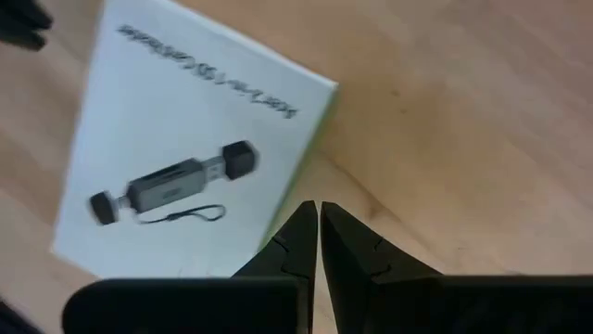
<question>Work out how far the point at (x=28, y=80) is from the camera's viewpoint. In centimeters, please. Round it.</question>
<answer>13 centimeters.</answer>
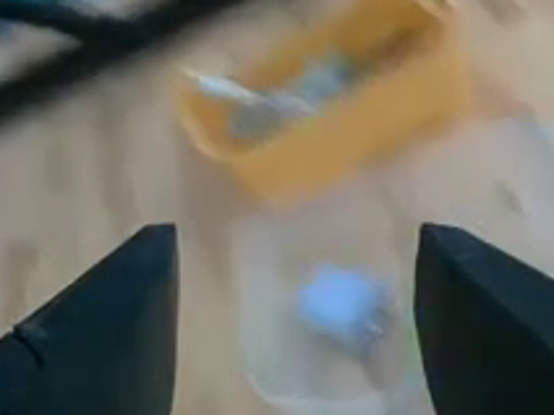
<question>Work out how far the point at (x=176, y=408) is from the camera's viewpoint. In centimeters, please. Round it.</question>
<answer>55 centimeters.</answer>
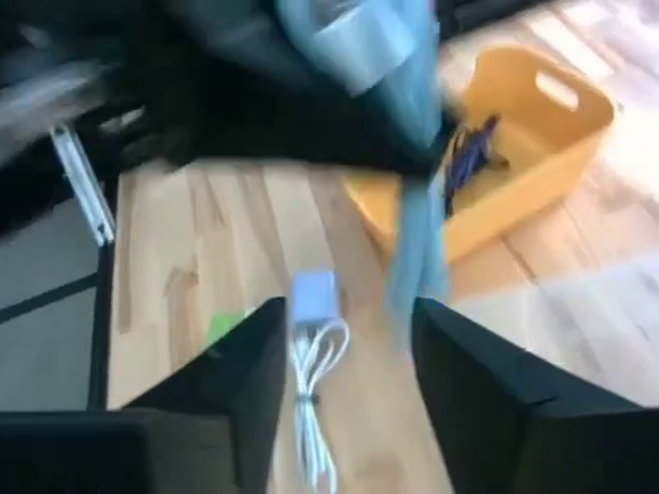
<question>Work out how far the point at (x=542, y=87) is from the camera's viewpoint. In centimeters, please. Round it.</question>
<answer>40 centimeters.</answer>
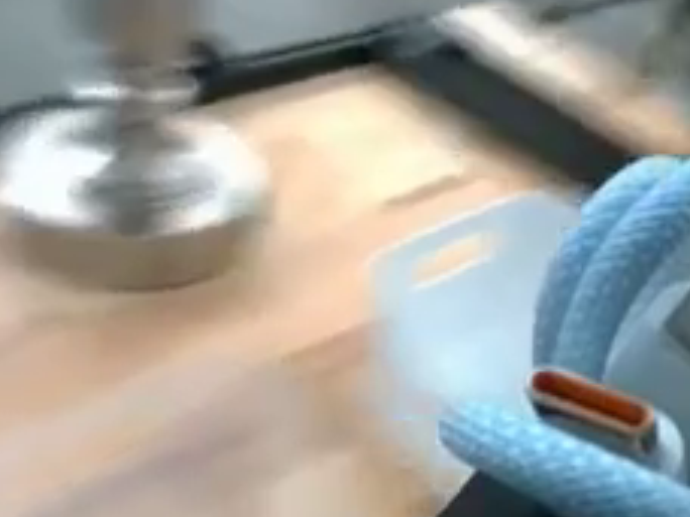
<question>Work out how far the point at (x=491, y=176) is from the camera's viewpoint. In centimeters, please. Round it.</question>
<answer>65 centimeters.</answer>
